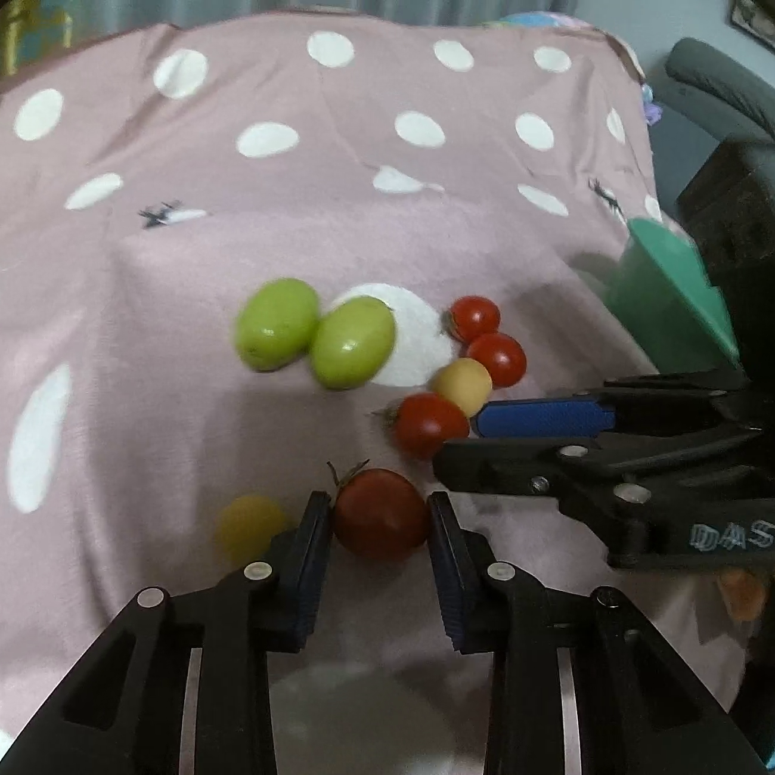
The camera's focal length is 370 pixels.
If the small yellow fruit near (250, 525) and the dark red tomato near (380, 518) swapped places, would the small yellow fruit near (250, 525) end up farther right in the picture?
yes
In a mirrored copy of this image, which would be further left, the dark red tomato near (380, 518) or the small yellow fruit near (250, 525)?
the dark red tomato
